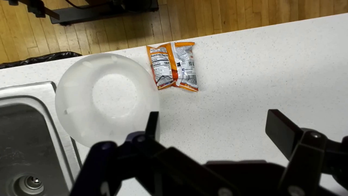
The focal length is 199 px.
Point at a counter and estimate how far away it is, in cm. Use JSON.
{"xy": [244, 89], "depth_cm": 53.3}
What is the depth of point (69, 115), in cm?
42.4
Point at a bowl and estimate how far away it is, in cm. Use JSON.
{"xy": [107, 95], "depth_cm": 47.2}
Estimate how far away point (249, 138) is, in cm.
57.1
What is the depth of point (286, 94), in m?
0.557
